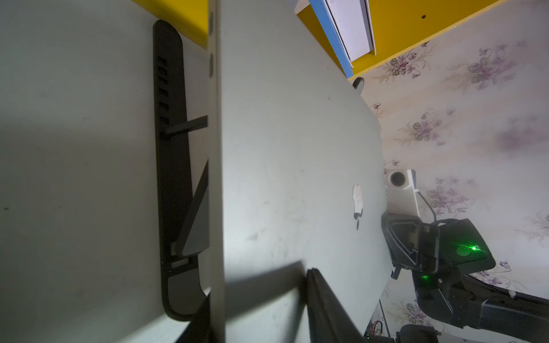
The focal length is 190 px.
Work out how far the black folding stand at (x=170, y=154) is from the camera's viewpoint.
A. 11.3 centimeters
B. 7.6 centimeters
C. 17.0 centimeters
C
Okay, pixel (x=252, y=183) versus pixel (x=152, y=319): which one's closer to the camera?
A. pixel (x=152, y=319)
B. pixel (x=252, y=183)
B
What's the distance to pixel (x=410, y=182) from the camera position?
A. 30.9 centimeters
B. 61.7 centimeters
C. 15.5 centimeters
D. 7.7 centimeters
A
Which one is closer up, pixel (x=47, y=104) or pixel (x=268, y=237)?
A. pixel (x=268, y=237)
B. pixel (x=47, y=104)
A
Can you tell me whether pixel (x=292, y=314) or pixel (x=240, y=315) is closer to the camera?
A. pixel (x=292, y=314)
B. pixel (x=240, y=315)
B
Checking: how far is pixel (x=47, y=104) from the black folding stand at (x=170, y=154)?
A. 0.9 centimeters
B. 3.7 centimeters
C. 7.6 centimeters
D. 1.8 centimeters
C
